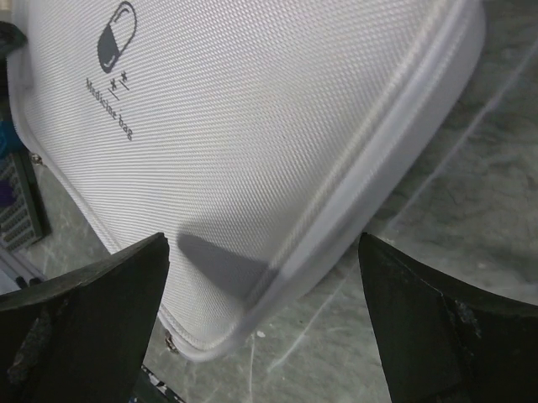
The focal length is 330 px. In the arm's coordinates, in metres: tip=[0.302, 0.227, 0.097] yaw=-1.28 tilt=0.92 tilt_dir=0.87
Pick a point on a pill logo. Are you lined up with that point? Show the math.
Pill logo: at (116, 37)
Going straight down, the gripper lands at: (263, 240)
Error right in the picture: about -0.066 m
Error up in the picture: about 0.093 m
Picture right, in the arm's axes = (cos(yaw), sin(yaw)) = (cos(-1.28), sin(-1.28)) = (0.287, -0.958)
Picture up, in the arm's axes = (-sin(yaw), cos(yaw)) = (0.958, 0.287)
Move = error right * picture right + error up * picture up = -0.066 * (0.287, -0.958) + 0.093 * (0.958, 0.287) = (0.070, 0.090) m
New position = tip + move = (0.302, 0.227) + (0.070, 0.090) = (0.372, 0.317) m
Length of the move = sqrt(0.070^2 + 0.090^2) = 0.114 m
Lined up (within 0.02 m)? 0.114 >= 0.02, so no
